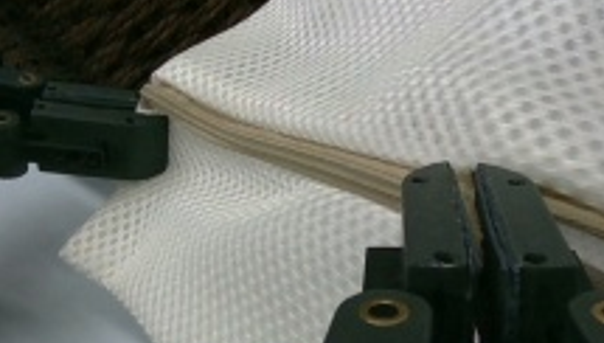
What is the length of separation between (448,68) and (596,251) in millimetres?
45

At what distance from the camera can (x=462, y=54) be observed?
0.382 feet

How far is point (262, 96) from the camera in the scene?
7.07 inches

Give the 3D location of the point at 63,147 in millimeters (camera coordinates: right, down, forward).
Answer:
(-73, -7, 206)

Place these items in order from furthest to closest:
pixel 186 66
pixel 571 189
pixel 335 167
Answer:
pixel 186 66 → pixel 335 167 → pixel 571 189

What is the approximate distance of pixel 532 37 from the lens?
4.29 inches

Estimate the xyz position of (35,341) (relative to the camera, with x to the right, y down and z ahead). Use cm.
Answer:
(-10.3, 6.7, 26.0)

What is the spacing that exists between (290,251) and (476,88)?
0.204 ft

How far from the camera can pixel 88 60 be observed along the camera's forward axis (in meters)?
0.251

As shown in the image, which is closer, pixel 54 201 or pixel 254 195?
pixel 254 195

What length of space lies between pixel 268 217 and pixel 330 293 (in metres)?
0.035

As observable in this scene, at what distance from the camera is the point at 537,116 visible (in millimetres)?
98

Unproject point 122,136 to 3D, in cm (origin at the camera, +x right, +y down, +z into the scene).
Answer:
(-5.5, -1.1, 20.5)

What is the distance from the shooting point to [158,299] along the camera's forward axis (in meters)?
0.187

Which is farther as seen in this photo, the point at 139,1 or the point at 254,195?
the point at 139,1

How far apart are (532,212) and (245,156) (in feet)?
0.369

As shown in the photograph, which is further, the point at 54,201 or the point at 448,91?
the point at 54,201

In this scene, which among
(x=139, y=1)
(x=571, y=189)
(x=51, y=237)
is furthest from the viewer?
(x=51, y=237)

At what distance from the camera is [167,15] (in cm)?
26.2

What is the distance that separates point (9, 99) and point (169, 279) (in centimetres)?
8.5

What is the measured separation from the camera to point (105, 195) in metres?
0.304

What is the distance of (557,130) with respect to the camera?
3.76 inches

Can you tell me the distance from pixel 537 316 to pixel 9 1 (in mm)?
223
